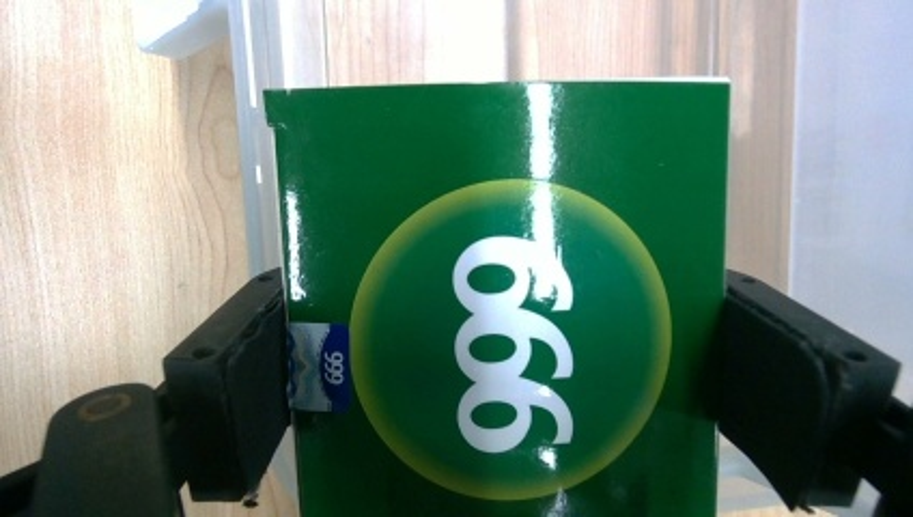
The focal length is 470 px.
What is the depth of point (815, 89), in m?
0.222
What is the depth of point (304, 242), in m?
0.074
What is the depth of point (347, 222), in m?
0.073
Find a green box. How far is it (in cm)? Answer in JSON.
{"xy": [502, 218], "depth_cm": 7.1}
